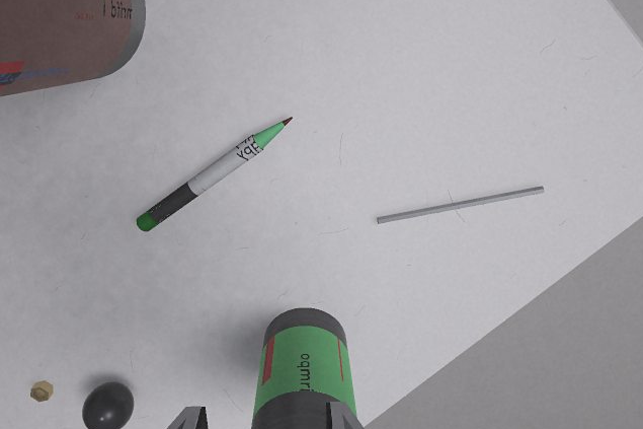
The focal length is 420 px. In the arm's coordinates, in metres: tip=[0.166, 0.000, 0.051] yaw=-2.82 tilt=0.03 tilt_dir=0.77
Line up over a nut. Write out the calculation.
Nut: pixel (39, 394)
Where the gripper would land: (285, 241)
Offset right in the image ≈ -0.141 m
Offset up in the image ≈ -0.091 m
Image right, in the arm's axes = (cos(yaw), sin(yaw)) = (cos(-2.82), sin(-2.82)) = (-0.949, -0.316)
Image up, in the arm's axes = (-sin(yaw), cos(yaw)) = (0.316, -0.949)
Move = offset right × image right + offset up × image up = -0.141 × (-0.949, -0.316) + (-0.091) × (0.316, -0.949) = (0.105, 0.131) m
New position = tip + move = (0.166, 0.000) + (0.105, 0.131) = (0.271, 0.131) m
Distance to move = √(0.105² + 0.131²) = 0.168 m
Lined up to begin with (within 0.02 m)? 0.168 ≥ 0.02, so no
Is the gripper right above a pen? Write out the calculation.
Pen: pixel (209, 176)
Where the gripper would land: (285, 241)
Offset right in the image ≈ -0.032 m
Offset up in the image ≈ 0.036 m
Image right, in the arm's axes = (cos(yaw), sin(yaw)) = (cos(-2.82), sin(-2.82)) = (-0.949, -0.316)
Image up, in the arm's axes = (-sin(yaw), cos(yaw)) = (0.316, -0.949)
Move = offset right × image right + offset up × image up = -0.032 × (-0.949, -0.316) + 0.036 × (0.316, -0.949) = (0.042, -0.024) m
New position = tip + move = (0.166, 0.000) + (0.042, -0.024) = (0.208, -0.024) m
Distance to move = √(0.042² + (-0.024)²) = 0.048 m
Lined up (within 0.02 m)? 0.048 ≥ 0.02, so no
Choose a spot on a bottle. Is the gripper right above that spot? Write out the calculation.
Bottle: pixel (301, 376)
Where the gripper would land: (285, 241)
Offset right in the image ≈ 0.008 m
Offset up in the image ≈ -0.037 m
Image right, in the arm's axes = (cos(yaw), sin(yaw)) = (cos(-2.82), sin(-2.82)) = (-0.949, -0.316)
Image up, in the arm's axes = (-sin(yaw), cos(yaw)) = (0.316, -0.949)
Move = offset right × image right + offset up × image up = 0.008 × (-0.949, -0.316) + (-0.037) × (0.316, -0.949) = (-0.019, 0.033) m
New position = tip + move = (0.166, 0.000) + (-0.019, 0.033) = (0.147, 0.033) m
Distance to move = √((-0.019)² + 0.033²) = 0.038 m
Lined up (within 0.02 m)? 0.038 ≥ 0.02, so no
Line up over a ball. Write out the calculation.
Ball: pixel (107, 408)
Where the gripper would land: (285, 241)
Offset right in the image ≈ -0.093 m
Offset up in the image ≈ -0.082 m
Image right, in the arm's axes = (cos(yaw), sin(yaw)) = (cos(-2.82), sin(-2.82)) = (-0.949, -0.316)
Image up, in the arm's axes = (-sin(yaw), cos(yaw)) = (0.316, -0.949)
Move = offset right × image right + offset up × image up = -0.093 × (-0.949, -0.316) + (-0.082) × (0.316, -0.949) = (0.062, 0.107) m
New position = tip + move = (0.166, 0.000) + (0.062, 0.107) = (0.228, 0.107) m
Distance to move = √(0.062² + 0.107²) = 0.124 m
Lined up to begin with (within 0.02 m)? 0.124 ≥ 0.02, so no
